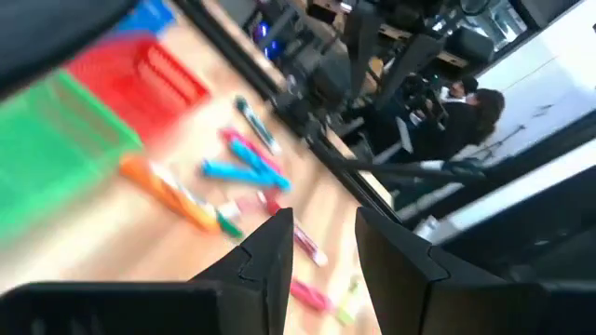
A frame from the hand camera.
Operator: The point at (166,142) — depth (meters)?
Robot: 0.38
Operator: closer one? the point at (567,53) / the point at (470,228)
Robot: point at (470,228)
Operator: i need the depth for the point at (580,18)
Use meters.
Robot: 3.13
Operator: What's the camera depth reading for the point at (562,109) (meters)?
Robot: 3.35
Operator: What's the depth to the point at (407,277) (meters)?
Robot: 0.07
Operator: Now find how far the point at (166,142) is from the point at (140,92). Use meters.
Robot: 0.08
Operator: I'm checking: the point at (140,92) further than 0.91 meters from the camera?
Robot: no
